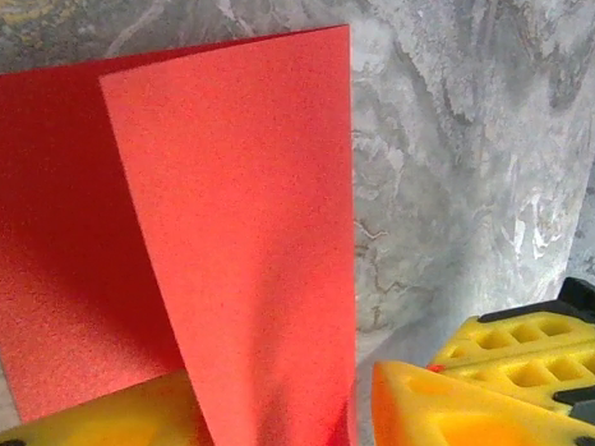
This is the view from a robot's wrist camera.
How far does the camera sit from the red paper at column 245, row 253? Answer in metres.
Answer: around 0.074 metres
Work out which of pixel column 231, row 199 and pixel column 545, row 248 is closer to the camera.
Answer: pixel column 231, row 199
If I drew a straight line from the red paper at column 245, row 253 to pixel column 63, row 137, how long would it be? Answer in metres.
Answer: around 0.033 metres
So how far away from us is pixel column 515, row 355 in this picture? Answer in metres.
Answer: around 0.164 metres
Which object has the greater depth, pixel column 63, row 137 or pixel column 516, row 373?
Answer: pixel column 516, row 373
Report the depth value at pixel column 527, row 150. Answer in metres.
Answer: around 0.296 metres
